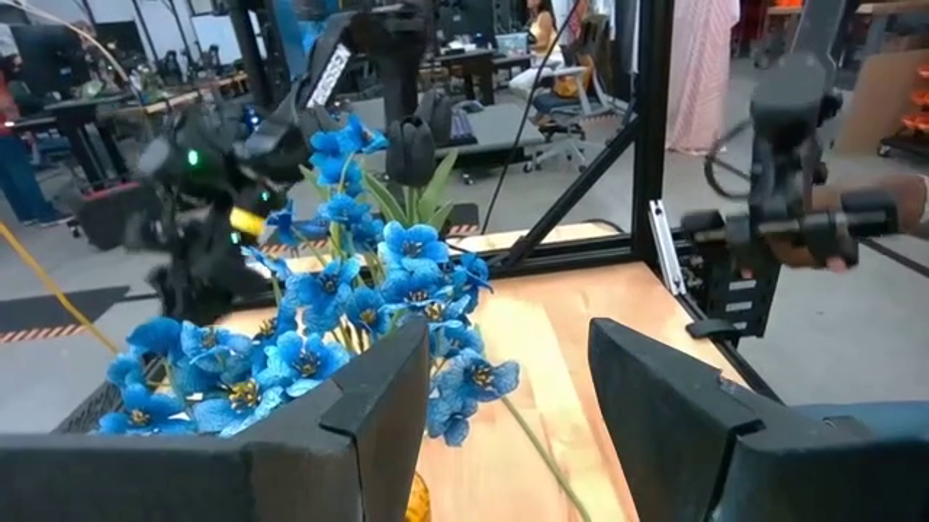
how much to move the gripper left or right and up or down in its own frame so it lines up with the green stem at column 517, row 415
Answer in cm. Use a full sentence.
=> In the gripper's own frame, pointing the fingers straight at the green stem at column 517, row 415 calls for a shift of 4.1 cm right and 26.8 cm down.
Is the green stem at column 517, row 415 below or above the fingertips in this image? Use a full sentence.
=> In the image, the green stem at column 517, row 415 is below the fingertips.
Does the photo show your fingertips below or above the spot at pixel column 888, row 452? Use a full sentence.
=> The fingertips appear above the spot at pixel column 888, row 452 in the photo.
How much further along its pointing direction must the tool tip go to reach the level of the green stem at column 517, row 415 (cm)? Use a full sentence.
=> Along the gripper's pointing direction, the green stem at column 517, row 415 lies ahead of the fingertips by 32.3 cm.
